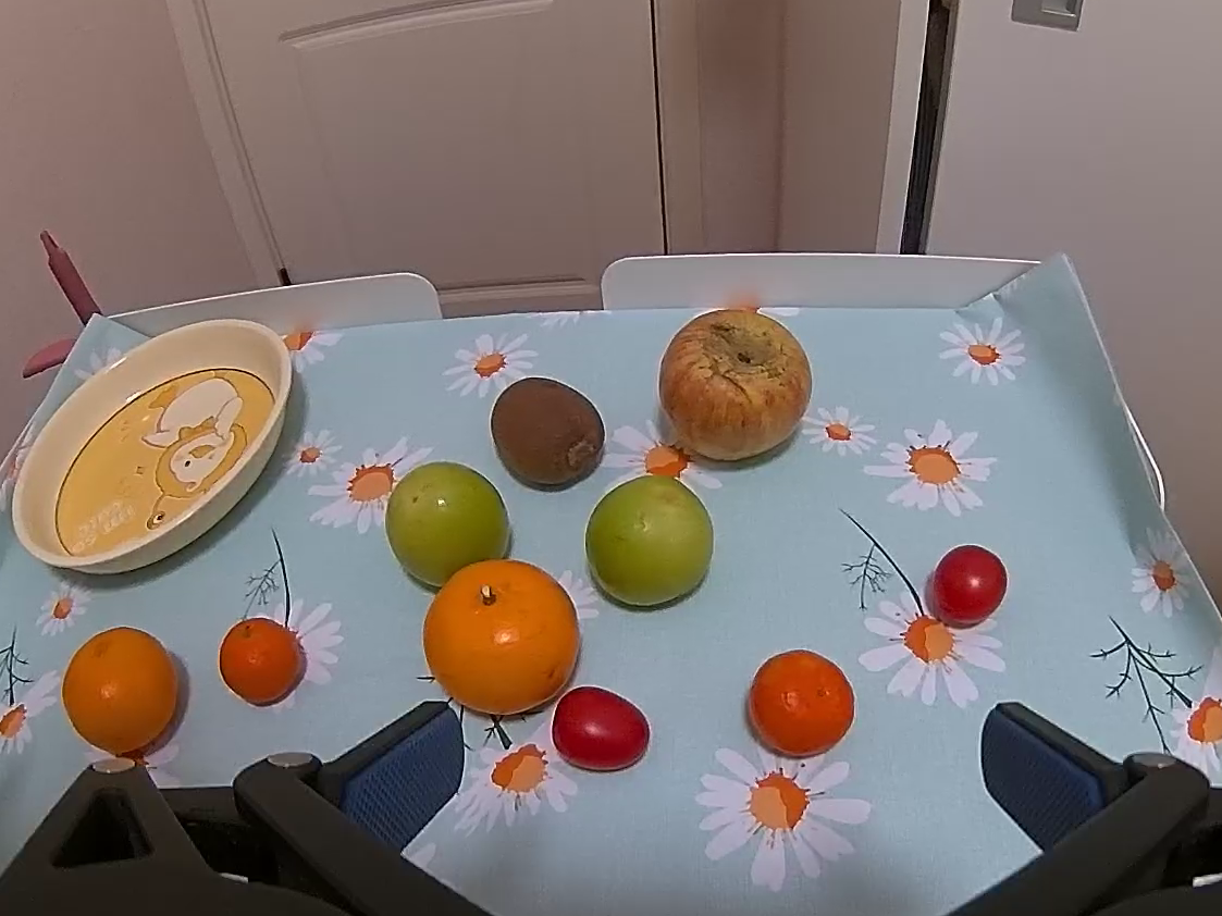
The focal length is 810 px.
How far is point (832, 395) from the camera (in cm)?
43.3
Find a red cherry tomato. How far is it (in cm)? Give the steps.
Position in the image: (601, 729)
Opposite edges: (553, 719), (648, 743)
Size in pixels = √((648 - 553)² + (743 - 719)²) = 98 px
Actual size ≈ 3.6 cm
Distance from the camera = focal length × actual size / size in pixels = 810 × 3.6 / 98 = 29.8 cm
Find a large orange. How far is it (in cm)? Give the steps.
Position in the image: (501, 638)
Opposite edges: (422, 638), (581, 638)
Size in pixels = 581 - 422 = 159 px
Actual size ≈ 6.1 cm
Distance from the camera = focal length × actual size / size in pixels = 810 × 6.1 / 159 = 31.1 cm
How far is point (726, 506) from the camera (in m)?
0.39
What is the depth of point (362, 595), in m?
0.35
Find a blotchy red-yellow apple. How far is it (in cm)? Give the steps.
Position in the image: (737, 384)
Opposite edges: (658, 385), (812, 385)
Size in pixels = 812 - 658 = 154 px
Actual size ≈ 7.1 cm
Distance from the camera = focal length × actual size / size in pixels = 810 × 7.1 / 154 = 37.3 cm
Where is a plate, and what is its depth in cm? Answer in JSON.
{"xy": [52, 458], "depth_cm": 38.5}
